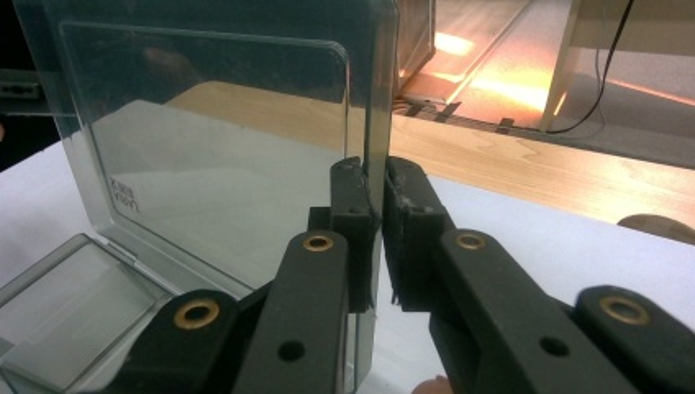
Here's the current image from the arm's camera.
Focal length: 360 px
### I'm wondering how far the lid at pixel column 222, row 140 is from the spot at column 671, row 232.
Around 279 millimetres

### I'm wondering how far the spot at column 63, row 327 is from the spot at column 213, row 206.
Around 96 millimetres

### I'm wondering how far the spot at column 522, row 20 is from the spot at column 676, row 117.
Around 1290 millimetres

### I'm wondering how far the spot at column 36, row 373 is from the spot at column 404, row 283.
Around 188 millimetres

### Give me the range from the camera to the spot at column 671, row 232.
Around 229 millimetres

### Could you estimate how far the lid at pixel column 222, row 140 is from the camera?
Around 166 millimetres

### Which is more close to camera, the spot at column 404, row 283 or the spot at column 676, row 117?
The spot at column 404, row 283

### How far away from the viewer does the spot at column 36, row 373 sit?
Around 165 millimetres

